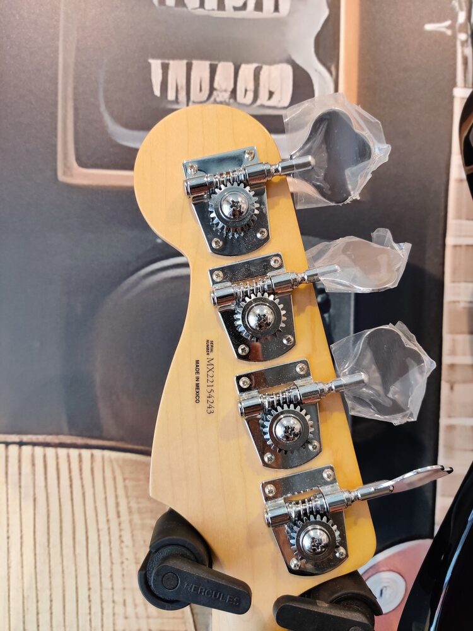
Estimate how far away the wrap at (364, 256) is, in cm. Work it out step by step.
Opposite edges: (310, 268), (409, 244)
Physical size ~ 4.2 cm
Size in the image = sqrt((409 - 310)**2 + (268 - 244)**2) = 102 px
Focal length ~ 490 px
Distance = focal length * physical size / size in the image = 490 * 4.2 / 102 = 20.2 cm
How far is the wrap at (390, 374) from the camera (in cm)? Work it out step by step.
Opposite edges: (375, 327), (403, 424)
Physical size ~ 4.2 cm
Size in the image = sqrt((403 - 375)**2 + (424 - 327)**2) = 101 px
Distance = focal length * physical size / size in the image = 490 * 4.2 / 101 = 20.4 cm
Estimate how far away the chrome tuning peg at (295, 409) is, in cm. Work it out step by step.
Opposite edges: (236, 383), (365, 383)
Physical size ~ 5.3 cm
Size in the image = 365 - 236 = 129 px
Distance = focal length * physical size / size in the image = 490 * 5.3 / 129 = 20.1 cm
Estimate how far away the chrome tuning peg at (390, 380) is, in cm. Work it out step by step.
Opposite edges: (375, 328), (402, 424)
Physical size ~ 4.1 cm
Size in the image = sqrt((402 - 375)**2 + (424 - 328)**2) = 100 px
Distance = focal length * physical size / size in the image = 490 * 4.1 / 100 = 20.1 cm
